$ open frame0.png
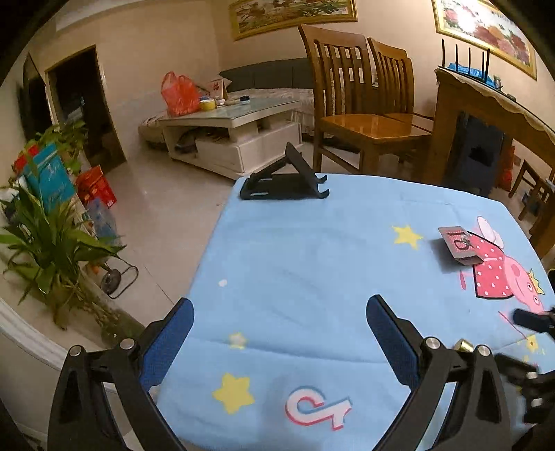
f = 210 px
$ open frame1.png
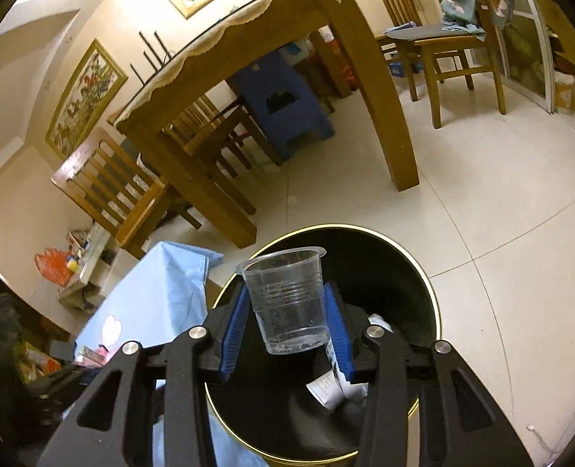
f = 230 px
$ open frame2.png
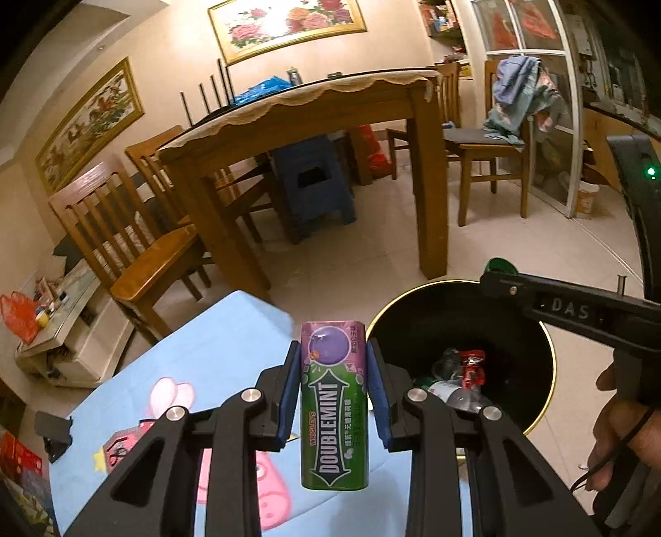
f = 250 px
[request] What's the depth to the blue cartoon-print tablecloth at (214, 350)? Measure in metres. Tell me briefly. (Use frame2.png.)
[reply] Close to 0.309 m.
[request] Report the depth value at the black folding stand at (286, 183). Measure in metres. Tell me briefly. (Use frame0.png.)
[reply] 0.360 m, roughly.
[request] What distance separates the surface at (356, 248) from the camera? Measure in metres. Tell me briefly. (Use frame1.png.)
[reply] Roughly 0.249 m from the viewpoint.
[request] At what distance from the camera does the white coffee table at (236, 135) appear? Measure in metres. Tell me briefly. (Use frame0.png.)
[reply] Roughly 1.104 m from the viewpoint.
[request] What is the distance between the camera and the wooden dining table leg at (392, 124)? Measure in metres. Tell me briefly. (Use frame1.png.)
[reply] Somewhere near 0.591 m.
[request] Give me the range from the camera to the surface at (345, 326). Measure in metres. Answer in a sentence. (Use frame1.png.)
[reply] Its depth is about 0.085 m.
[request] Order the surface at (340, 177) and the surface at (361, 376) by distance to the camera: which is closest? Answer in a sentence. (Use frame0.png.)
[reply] The surface at (361, 376) is nearer the lens.
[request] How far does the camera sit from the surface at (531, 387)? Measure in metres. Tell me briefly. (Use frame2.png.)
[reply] Roughly 0.232 m.
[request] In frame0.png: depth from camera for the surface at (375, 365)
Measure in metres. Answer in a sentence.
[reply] The surface at (375, 365) sits about 0.156 m away.
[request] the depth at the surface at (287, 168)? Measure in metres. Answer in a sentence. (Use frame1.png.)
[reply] It's roughly 1.311 m from the lens.
